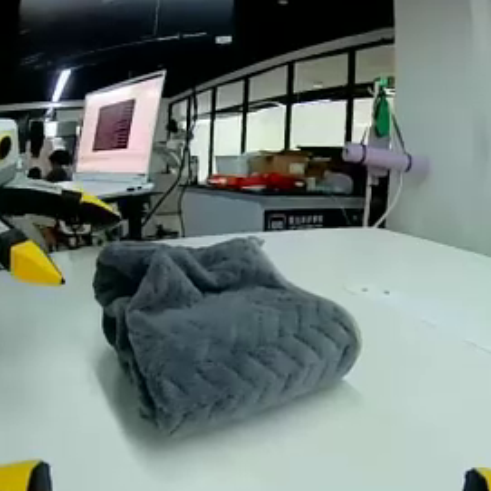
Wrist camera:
<question>Starting at the middle of the photo, does the path to the monitor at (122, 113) head away from or towards the left border?</question>
<answer>Towards.</answer>
<question>Sweeping sideways from the photo's centre, which direction gets you to the monitor before you hit the edge, right or left?</question>
<answer>Left.</answer>
